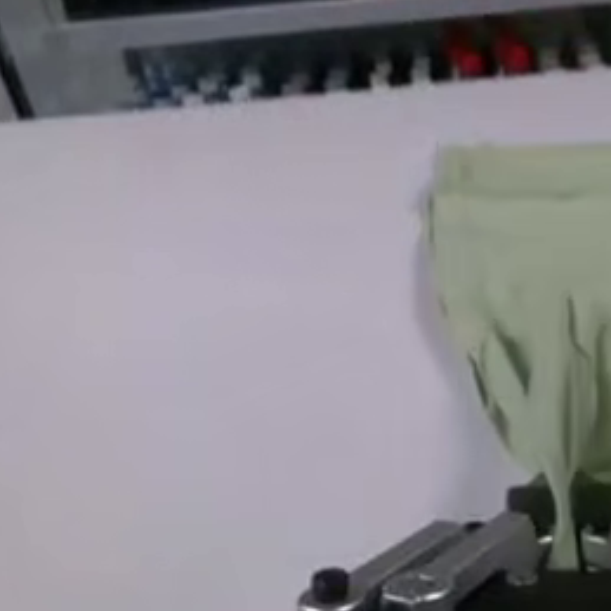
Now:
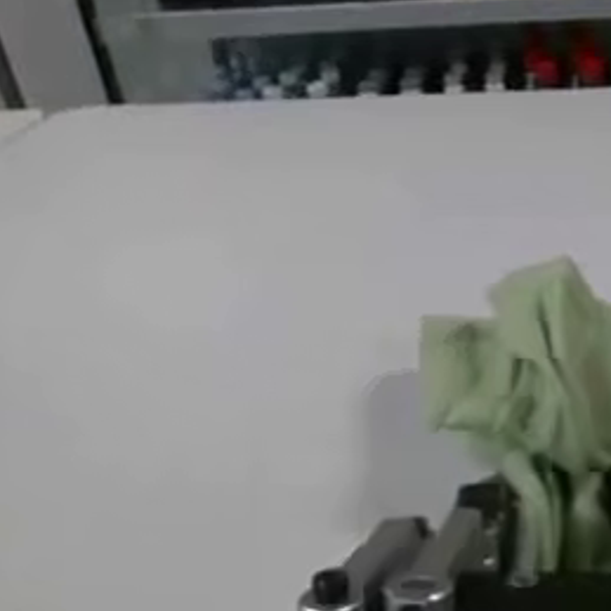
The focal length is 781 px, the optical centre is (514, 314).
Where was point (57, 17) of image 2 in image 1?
out of view
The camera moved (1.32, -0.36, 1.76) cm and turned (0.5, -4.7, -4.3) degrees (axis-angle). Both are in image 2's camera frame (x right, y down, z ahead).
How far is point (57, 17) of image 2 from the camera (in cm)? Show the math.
In image 1: out of view, so can't triangulate
Estimated depth ≈ 187.4 cm
